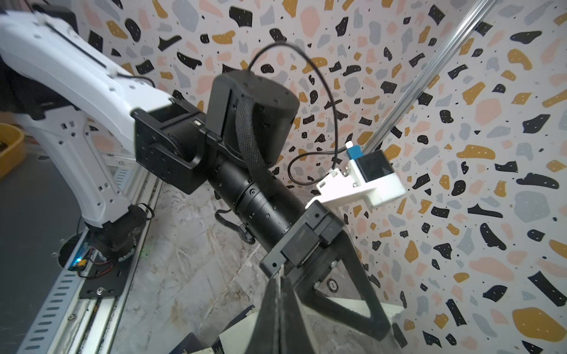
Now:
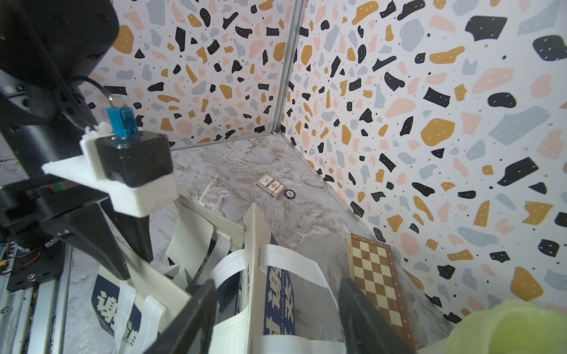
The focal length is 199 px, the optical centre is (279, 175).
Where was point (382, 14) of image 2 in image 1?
[497, 166]
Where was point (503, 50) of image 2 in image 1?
out of view
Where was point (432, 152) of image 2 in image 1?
[522, 342]
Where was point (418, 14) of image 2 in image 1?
[546, 191]
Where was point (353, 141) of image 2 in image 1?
[418, 263]
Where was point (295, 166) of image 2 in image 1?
hidden
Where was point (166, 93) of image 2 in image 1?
hidden
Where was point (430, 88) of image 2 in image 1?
[540, 272]
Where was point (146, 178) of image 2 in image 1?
moved
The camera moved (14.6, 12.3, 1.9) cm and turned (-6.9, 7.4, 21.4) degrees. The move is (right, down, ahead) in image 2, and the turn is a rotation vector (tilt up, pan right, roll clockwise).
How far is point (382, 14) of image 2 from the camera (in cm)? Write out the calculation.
In image 1: (497, 166)
Lens distortion: small, but non-square pixels can throw off triangulation
Depth ≈ 49.5 cm
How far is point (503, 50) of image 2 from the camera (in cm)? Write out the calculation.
In image 1: out of view, so can't triangulate
Depth ≈ 35.0 cm
